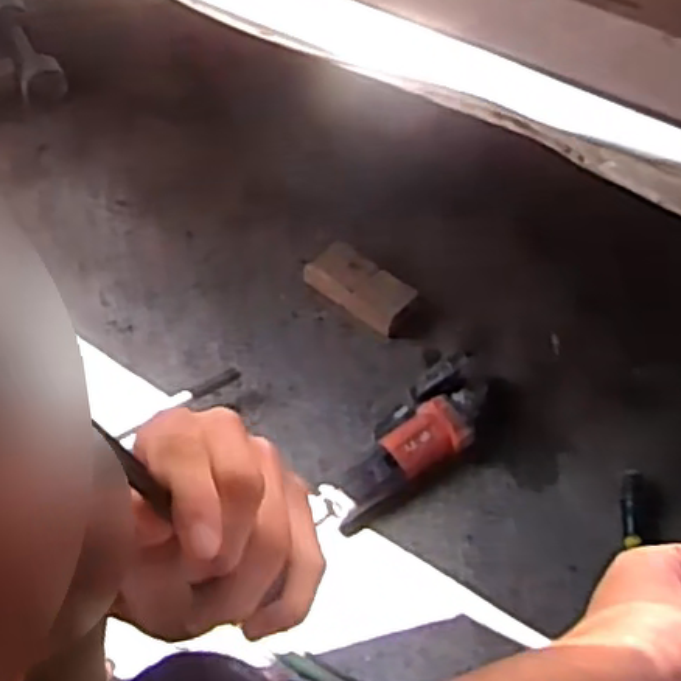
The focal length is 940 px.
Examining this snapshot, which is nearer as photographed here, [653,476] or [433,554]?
[433,554]

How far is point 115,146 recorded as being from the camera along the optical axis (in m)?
1.560

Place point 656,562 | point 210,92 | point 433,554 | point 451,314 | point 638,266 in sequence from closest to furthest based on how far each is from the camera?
1. point 656,562
2. point 433,554
3. point 638,266
4. point 451,314
5. point 210,92

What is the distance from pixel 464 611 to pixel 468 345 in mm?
405

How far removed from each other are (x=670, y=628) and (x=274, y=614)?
228 mm

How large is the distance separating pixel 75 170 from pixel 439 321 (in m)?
0.649

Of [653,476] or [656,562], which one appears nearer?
[656,562]

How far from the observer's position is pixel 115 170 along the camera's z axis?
152.8 cm

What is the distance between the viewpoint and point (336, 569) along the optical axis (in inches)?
43.97

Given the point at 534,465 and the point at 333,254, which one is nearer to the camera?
the point at 534,465

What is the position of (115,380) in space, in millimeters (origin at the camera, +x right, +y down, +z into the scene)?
(-303, 53, 1236)

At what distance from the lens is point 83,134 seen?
1.569 metres

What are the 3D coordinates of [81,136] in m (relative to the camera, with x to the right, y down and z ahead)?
(-0.442, -0.350, 1.566)

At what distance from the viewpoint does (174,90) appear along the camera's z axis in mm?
1638

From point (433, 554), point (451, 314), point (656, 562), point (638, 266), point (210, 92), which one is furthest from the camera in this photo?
point (210, 92)

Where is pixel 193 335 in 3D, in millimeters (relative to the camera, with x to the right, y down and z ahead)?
(-210, -8, 1323)

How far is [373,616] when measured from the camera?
42.99 inches

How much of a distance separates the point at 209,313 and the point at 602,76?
2.716 feet

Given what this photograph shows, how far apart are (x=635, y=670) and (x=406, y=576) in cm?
65.7

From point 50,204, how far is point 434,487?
0.752 meters

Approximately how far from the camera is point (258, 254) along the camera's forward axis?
1422 mm

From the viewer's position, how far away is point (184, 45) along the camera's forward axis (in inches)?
66.48

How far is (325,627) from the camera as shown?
107.6 cm
